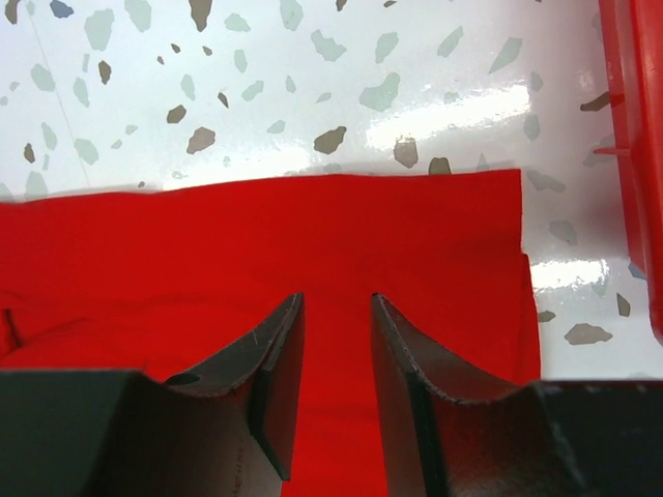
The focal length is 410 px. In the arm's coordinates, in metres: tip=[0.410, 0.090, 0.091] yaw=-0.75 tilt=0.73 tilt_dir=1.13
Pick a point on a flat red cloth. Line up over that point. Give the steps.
Flat red cloth: at (312, 229)
Where the gripper would land: (372, 264)
Gap right in the image: about -0.034 m
Gap up in the image: about 0.017 m
Image right, in the arm's axes = (cos(yaw), sin(yaw)) = (cos(-0.75), sin(-0.75)) = (0.732, -0.682)
Image up, in the arm's axes = (-sin(yaw), cos(yaw)) = (0.682, 0.732)
Move = gap right * image right + gap up * image up = -0.034 * (0.732, -0.682) + 0.017 * (0.682, 0.732) = (-0.013, 0.036) m
New position = tip + move = (0.410, 0.090) + (-0.013, 0.036) = (0.397, 0.126) m
Distance to move = sqrt((-0.013)^2 + 0.036^2) = 0.038 m
Lined up already (within 0.02 m)? 0.038 >= 0.02, so no
